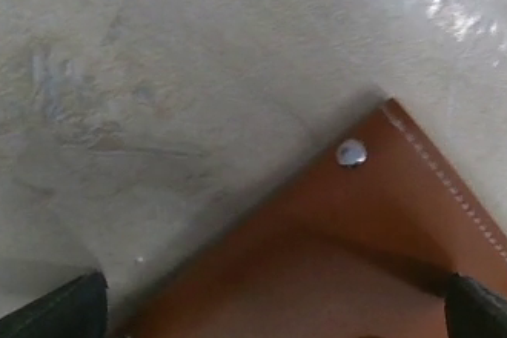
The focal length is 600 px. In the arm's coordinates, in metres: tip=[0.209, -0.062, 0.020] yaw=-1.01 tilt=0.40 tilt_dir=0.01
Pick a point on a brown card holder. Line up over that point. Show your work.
Brown card holder: at (294, 337)
Spot straight below the gripper: (273, 286)
Gap right in the picture ≈ 0.004 m
Gap up in the picture ≈ -0.012 m
Picture right, in the arm's axes = (cos(yaw), sin(yaw)) = (cos(-1.01), sin(-1.01)) = (0.532, -0.847)
Picture up, in the arm's axes = (-sin(yaw), cos(yaw)) = (0.847, 0.532)
Move = gap right × picture right + gap up × picture up = 0.004 × (0.532, -0.847) + (-0.012) × (0.847, 0.532) = (-0.008, -0.010) m
Goal = tip + move = (0.209, -0.062) + (-0.008, -0.010) = (0.201, -0.072) m
Distance to move = √((-0.008)² + (-0.010)²) = 0.013 m
Lined up already (within 0.02 m)? 0.013 < 0.02, so yes
